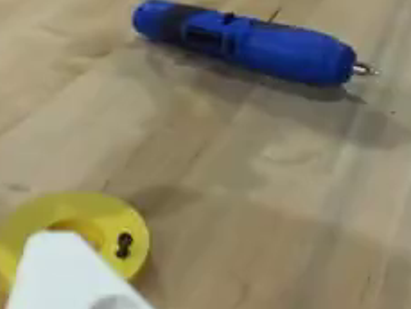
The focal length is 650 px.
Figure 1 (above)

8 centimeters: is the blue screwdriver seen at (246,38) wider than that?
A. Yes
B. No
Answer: B. No
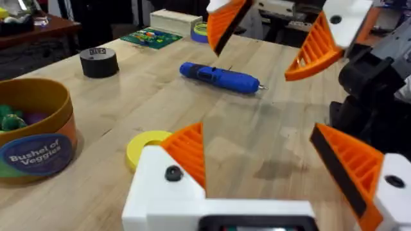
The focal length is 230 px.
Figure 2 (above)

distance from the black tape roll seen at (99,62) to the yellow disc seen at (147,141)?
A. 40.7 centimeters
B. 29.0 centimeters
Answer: B. 29.0 centimeters
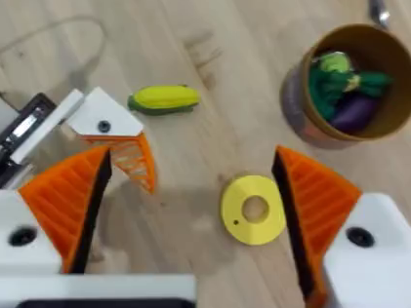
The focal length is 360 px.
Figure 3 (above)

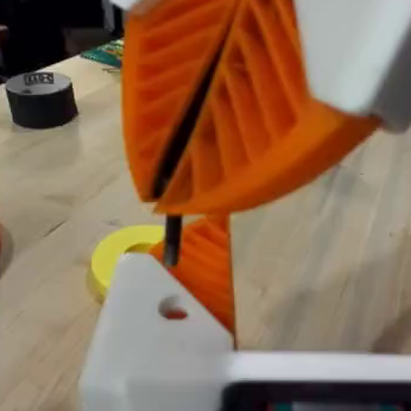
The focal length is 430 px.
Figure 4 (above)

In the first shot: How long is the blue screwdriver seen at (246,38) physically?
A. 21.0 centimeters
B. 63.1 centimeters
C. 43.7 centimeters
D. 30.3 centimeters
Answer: A. 21.0 centimeters
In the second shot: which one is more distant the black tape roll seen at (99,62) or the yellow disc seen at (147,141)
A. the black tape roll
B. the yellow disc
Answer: A. the black tape roll
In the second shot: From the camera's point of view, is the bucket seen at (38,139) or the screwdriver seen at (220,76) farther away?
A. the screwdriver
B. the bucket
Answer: A. the screwdriver
